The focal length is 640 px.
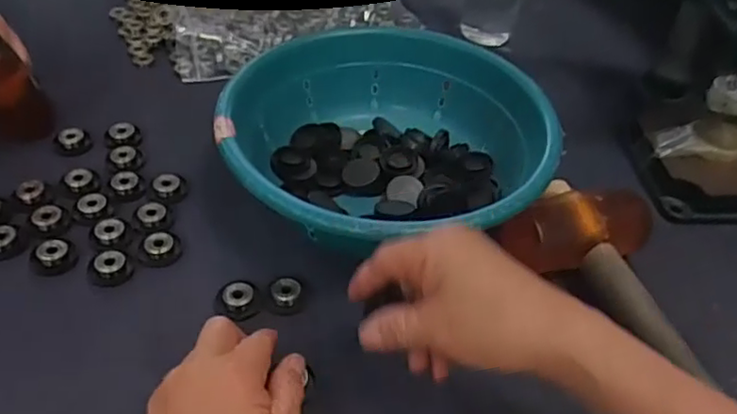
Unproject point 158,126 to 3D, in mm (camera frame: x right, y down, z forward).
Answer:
(-201, -77, 616)

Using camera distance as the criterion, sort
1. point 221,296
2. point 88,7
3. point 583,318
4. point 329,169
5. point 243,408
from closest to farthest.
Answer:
point 583,318 → point 243,408 → point 221,296 → point 329,169 → point 88,7

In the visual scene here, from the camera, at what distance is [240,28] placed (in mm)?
702

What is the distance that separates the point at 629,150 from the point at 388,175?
9.84 inches

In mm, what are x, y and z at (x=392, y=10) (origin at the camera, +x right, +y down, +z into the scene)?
(29, -238, 776)

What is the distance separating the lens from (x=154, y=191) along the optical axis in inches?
21.37

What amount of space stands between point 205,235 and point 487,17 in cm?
44.9

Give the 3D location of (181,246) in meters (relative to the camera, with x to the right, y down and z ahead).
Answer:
(-0.147, 0.031, 0.503)

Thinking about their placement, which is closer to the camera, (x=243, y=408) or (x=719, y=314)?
(x=243, y=408)

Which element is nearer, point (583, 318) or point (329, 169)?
point (583, 318)

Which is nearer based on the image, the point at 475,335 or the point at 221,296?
the point at 475,335

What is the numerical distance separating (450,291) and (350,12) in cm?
51.2

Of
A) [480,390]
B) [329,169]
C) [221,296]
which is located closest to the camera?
[480,390]

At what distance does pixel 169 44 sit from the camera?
2.287ft

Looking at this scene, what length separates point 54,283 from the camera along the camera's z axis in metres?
0.468

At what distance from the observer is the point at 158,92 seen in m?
0.654

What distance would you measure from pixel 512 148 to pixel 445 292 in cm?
26.8

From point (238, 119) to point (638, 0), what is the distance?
0.638m

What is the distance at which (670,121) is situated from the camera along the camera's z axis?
60.3 cm

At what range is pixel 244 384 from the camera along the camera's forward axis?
35.3 cm

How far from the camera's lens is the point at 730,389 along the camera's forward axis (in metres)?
0.434

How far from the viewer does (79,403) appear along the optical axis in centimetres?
39.4

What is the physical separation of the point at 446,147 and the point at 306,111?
136 mm
